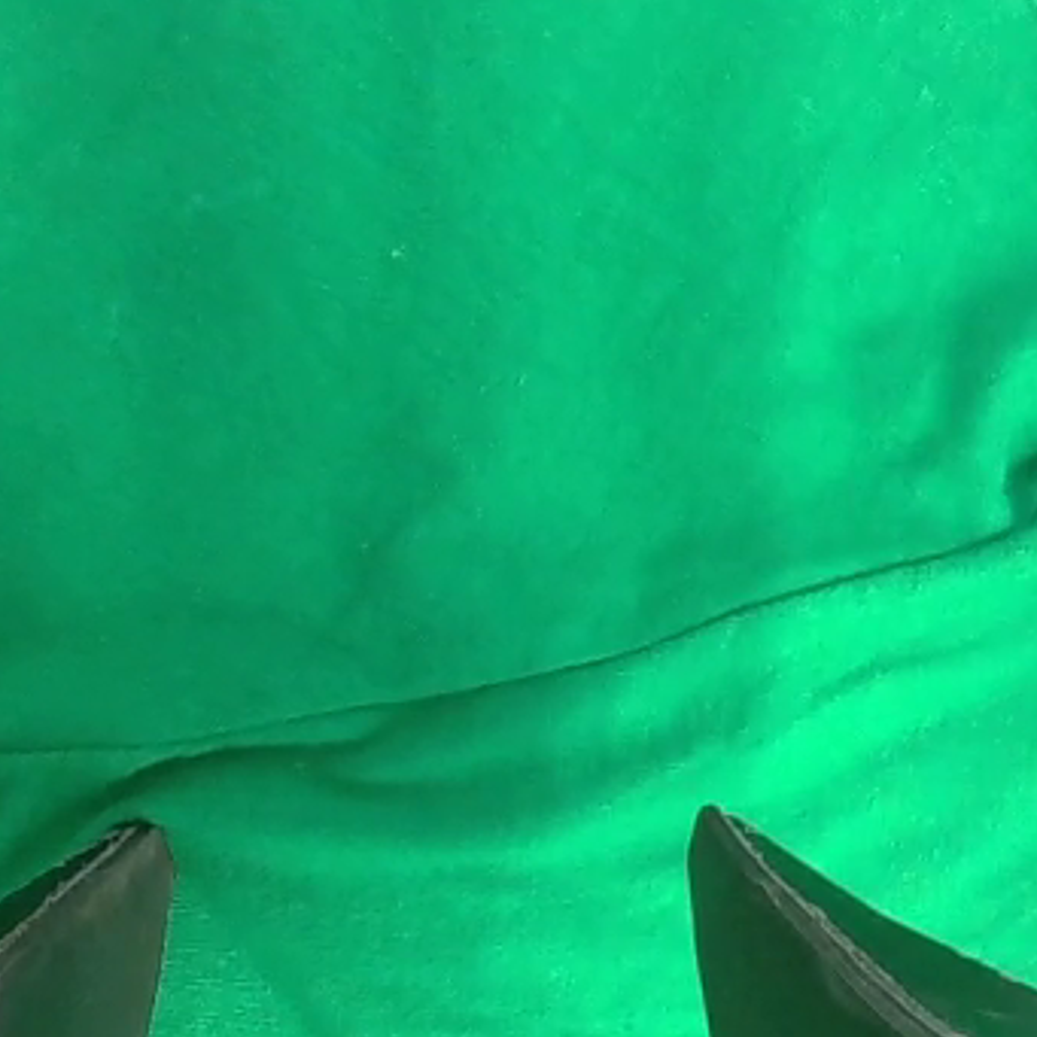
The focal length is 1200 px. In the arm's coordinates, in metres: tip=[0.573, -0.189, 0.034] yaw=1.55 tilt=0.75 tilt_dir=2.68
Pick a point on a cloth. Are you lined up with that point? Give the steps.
Cloth: at (387, 430)
Where the gripper would land if lowered vertically: (376, 805)
Gap right in the picture ≈ 0.001 m
Gap up in the picture ≈ 0.051 m
Picture right, in the arm's axes = (cos(yaw), sin(yaw)) = (cos(1.55), sin(1.55)) = (0.021, 1.000)
Picture up, in the arm's axes = (-sin(yaw), cos(yaw)) = (-1.000, 0.021)
Move = gap right × picture right + gap up × picture up = 0.001 × (0.021, 1.000) + 0.051 × (-1.000, 0.021) = (-0.051, 0.002) m
New position = tip + move = (0.573, -0.189) + (-0.051, 0.002) = (0.522, -0.187) m
Distance to move = √((-0.051)² + 0.002²) = 0.051 m
Lined up (within 0.02 m)? 0.051 ≥ 0.02, so no
